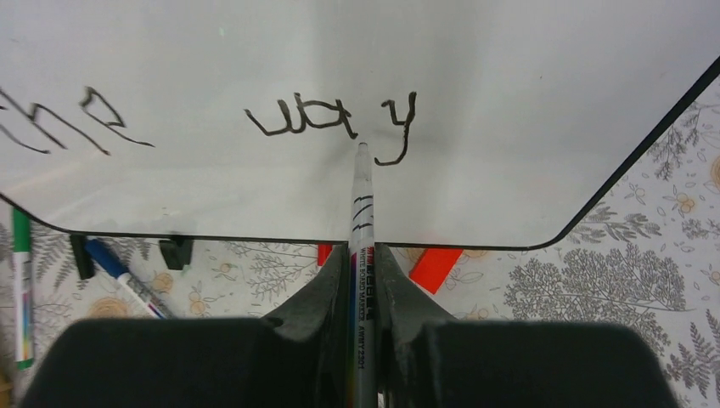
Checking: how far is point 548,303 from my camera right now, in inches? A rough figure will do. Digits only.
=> 12
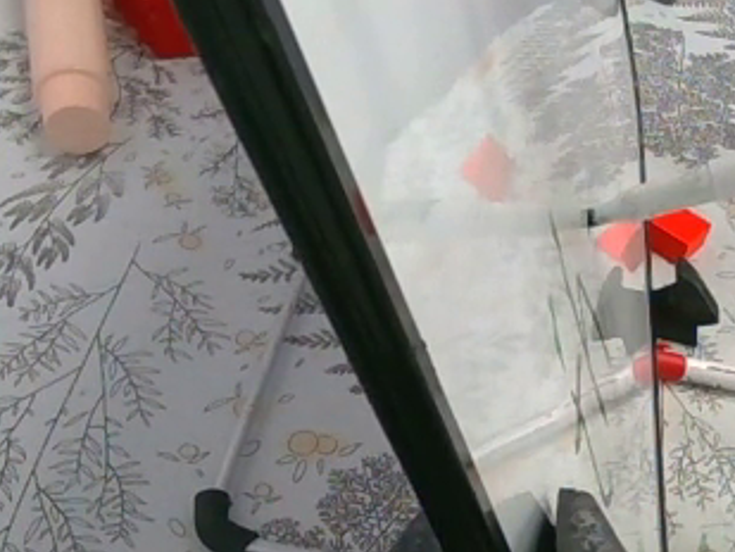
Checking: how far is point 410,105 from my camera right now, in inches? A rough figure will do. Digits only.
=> 4
